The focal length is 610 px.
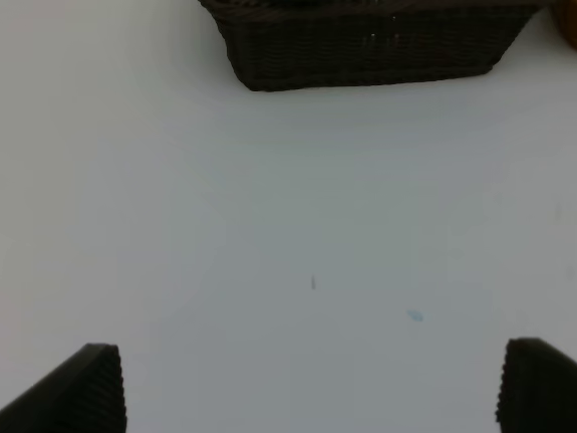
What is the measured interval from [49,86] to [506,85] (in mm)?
405

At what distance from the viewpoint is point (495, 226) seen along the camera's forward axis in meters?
0.467

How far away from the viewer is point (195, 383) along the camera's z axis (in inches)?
15.26

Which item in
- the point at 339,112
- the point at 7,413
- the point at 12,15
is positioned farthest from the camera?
the point at 12,15

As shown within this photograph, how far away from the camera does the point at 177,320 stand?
411 millimetres

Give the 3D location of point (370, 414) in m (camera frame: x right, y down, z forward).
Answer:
(0.051, 0.123, 0.381)

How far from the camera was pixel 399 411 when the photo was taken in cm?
38.3

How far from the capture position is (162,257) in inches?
17.24

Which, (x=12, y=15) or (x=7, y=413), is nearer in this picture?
(x=7, y=413)

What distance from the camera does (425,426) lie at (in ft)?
1.243

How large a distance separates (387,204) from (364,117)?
94 millimetres

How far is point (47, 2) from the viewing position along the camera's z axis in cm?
59.1

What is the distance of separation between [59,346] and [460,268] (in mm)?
280

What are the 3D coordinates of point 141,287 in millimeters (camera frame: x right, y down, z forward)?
(-101, 49, 424)

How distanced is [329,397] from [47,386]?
0.305m

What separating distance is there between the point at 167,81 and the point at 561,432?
1.609 ft

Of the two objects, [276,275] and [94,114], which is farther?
[94,114]

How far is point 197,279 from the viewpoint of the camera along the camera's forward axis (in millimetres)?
429

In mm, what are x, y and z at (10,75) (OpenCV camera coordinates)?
(-240, -121, 533)

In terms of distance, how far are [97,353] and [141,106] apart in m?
0.433

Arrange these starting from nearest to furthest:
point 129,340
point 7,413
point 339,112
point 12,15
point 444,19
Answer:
1. point 7,413
2. point 129,340
3. point 444,19
4. point 339,112
5. point 12,15

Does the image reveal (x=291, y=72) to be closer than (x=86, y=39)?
Yes

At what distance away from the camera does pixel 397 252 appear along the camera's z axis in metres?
0.450
